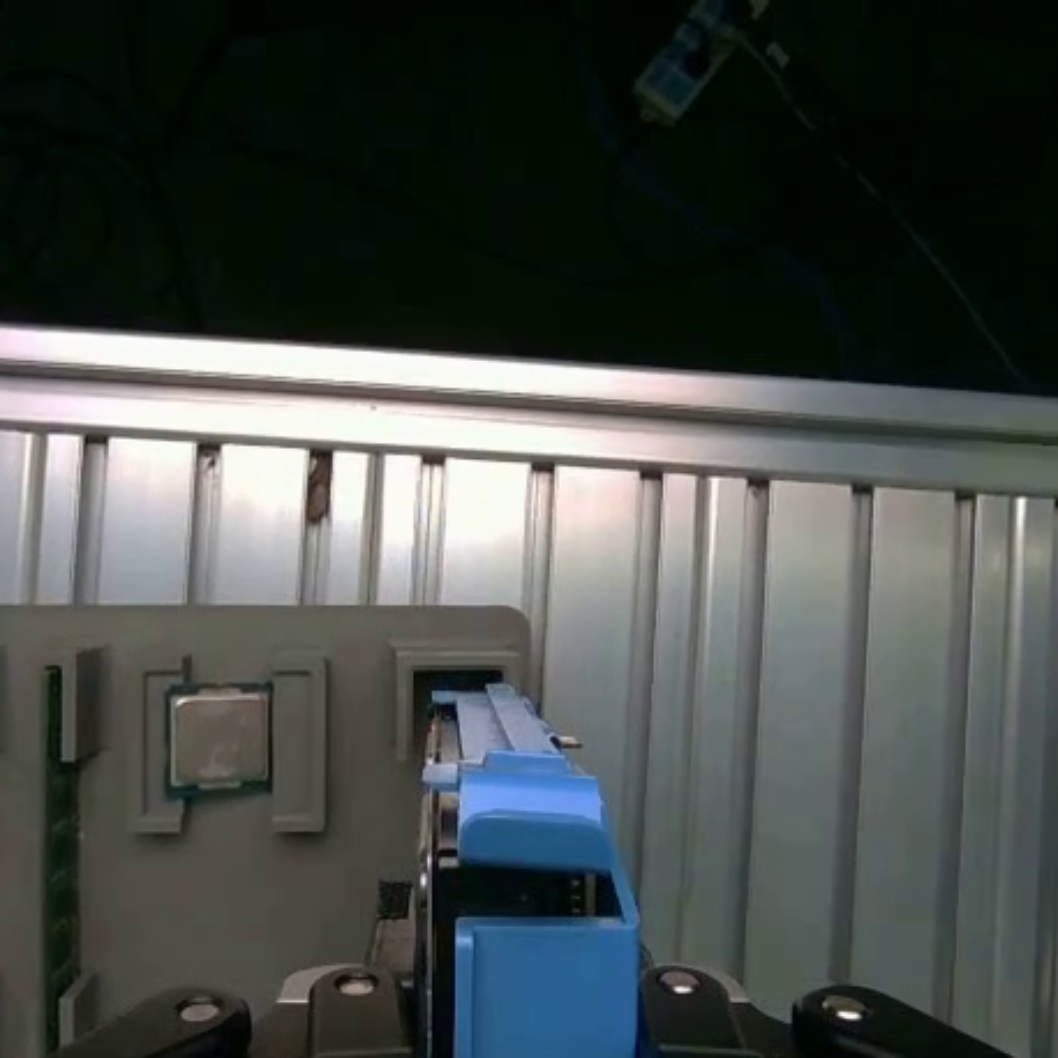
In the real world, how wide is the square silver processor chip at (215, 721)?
Roughly 3.2 cm.
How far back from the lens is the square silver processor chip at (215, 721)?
The square silver processor chip at (215, 721) sits about 30.6 cm away.
